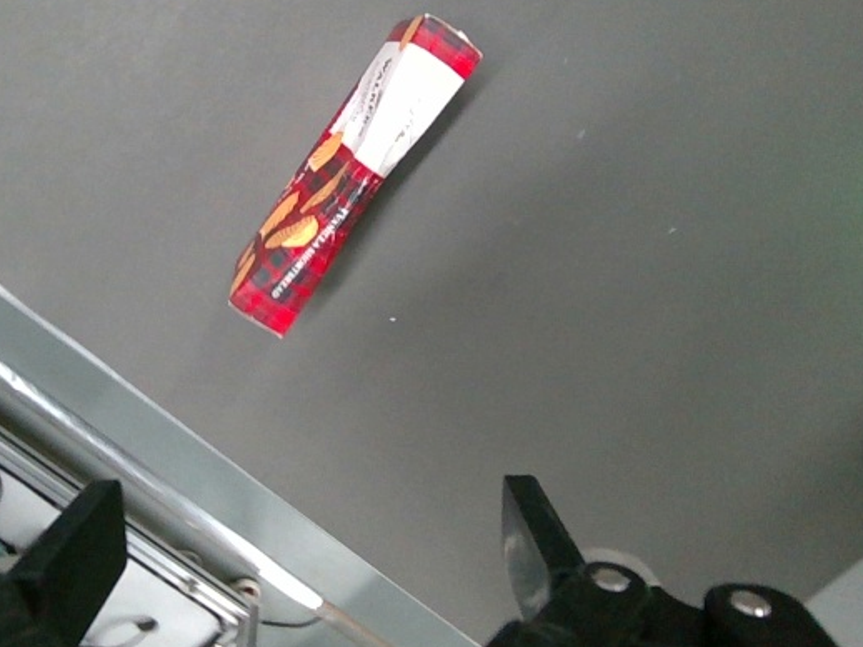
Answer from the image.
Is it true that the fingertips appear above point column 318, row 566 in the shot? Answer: Yes.
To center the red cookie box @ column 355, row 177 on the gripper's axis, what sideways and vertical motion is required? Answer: Right 1.3 centimetres, then up 7.3 centimetres.
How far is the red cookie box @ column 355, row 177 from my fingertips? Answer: Around 24.5 centimetres.
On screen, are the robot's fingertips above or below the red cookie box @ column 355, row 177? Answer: Below.
